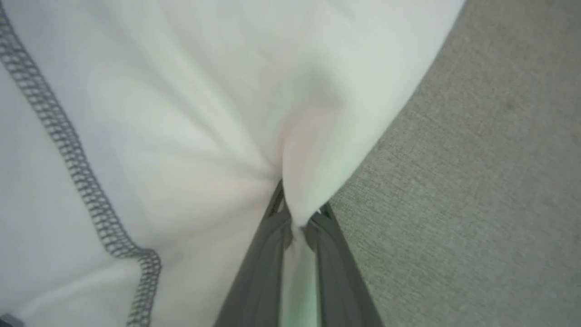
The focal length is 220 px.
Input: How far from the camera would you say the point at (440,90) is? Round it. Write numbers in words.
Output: eleven centimetres
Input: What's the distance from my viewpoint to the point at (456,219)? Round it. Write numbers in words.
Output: eleven centimetres
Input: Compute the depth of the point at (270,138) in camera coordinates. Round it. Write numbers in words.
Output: ten centimetres
